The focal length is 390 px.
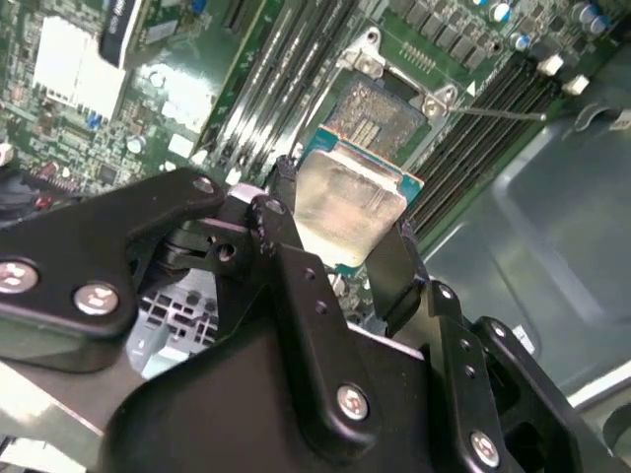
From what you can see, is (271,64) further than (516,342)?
Yes

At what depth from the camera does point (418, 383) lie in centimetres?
8.3

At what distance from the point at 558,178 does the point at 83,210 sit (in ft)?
0.76

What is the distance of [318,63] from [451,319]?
168 millimetres

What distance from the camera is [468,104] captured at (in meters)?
0.23

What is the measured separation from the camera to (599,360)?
14.7cm

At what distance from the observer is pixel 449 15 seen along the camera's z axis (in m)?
0.20

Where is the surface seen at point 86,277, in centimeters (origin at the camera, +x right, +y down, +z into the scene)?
(-3.6, 0.7, 6.2)

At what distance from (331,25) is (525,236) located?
0.516ft

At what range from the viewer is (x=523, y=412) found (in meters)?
0.09

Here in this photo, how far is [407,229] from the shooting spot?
5.84 inches

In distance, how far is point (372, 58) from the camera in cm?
21.3

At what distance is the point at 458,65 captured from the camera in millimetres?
219

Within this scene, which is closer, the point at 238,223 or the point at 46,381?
the point at 46,381

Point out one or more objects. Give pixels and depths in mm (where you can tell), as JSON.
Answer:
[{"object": "thin lever rod", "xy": [498, 115]}, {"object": "cpu", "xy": [347, 211], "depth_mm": 147}]

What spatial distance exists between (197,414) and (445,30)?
219 millimetres

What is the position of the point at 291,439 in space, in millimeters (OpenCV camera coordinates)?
(-3, 31, 59)

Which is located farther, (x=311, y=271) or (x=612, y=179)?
(x=612, y=179)
